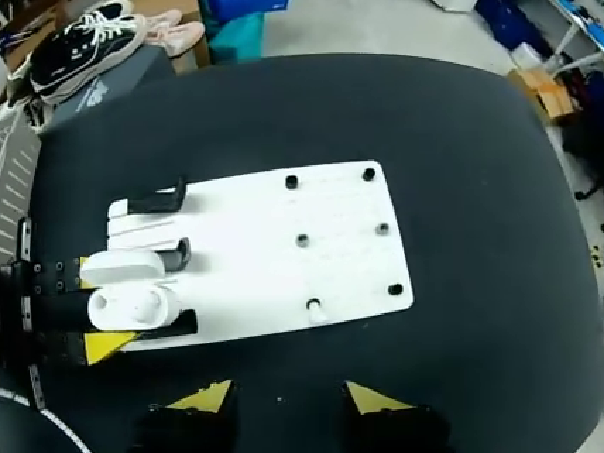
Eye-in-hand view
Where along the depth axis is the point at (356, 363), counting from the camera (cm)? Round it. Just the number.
26

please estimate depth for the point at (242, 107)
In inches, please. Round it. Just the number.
13

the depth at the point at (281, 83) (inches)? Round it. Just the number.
14

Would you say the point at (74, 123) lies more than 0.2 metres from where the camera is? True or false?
True

